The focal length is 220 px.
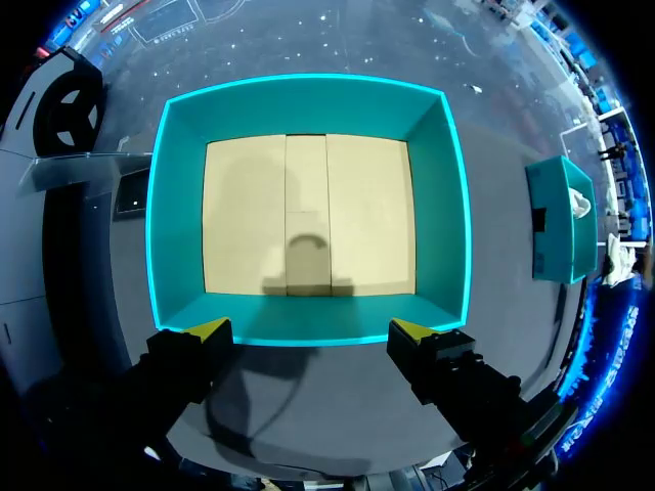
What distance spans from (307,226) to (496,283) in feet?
1.385

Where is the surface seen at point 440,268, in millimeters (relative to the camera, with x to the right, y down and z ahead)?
(165, 32, 263)

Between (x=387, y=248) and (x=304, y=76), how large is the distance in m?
0.276

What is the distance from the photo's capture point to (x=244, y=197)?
328mm

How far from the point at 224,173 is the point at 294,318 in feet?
0.842

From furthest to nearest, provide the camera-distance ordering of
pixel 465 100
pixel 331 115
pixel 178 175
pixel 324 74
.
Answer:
pixel 465 100 → pixel 331 115 → pixel 178 175 → pixel 324 74

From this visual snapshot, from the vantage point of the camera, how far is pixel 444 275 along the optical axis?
0.827 feet

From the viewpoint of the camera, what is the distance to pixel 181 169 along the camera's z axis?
9.94 inches

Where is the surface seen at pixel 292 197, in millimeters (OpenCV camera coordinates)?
(-43, -73, 330)

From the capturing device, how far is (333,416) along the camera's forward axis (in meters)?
0.344

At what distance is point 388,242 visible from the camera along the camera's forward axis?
33.7cm

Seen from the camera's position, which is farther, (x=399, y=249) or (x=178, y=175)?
(x=399, y=249)

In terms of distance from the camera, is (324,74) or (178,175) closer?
(324,74)

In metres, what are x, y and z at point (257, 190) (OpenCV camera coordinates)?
(-0.100, -0.086, 0.328)

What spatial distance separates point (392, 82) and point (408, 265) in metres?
0.278

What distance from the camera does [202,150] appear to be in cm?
30.8

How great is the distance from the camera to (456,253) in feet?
0.734

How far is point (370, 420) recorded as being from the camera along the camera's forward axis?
34.7 cm

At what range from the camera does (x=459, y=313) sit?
0.213 metres

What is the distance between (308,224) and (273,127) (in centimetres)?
16.7

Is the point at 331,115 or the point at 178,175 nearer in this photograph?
the point at 178,175

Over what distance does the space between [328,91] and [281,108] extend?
0.071m

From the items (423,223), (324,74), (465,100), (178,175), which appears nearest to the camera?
(324,74)
